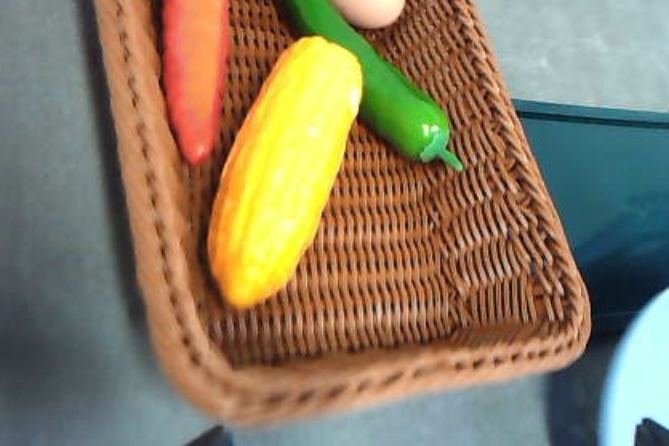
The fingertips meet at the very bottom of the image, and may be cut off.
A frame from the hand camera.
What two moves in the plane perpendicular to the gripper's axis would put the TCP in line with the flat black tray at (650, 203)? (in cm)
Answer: right by 14.8cm, down by 6.5cm
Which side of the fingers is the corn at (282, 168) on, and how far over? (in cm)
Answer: left by 6.6cm
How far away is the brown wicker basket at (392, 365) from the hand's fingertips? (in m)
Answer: about 0.157m
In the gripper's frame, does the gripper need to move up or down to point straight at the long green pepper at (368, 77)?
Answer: up
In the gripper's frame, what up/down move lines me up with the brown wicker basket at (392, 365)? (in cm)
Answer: down by 6.2cm
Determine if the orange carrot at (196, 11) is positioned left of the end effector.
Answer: yes
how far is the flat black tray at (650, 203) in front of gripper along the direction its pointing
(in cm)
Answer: about 38.5cm
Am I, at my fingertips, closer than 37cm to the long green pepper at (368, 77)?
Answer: yes
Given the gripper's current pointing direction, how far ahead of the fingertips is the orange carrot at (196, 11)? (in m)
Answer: about 0.245m
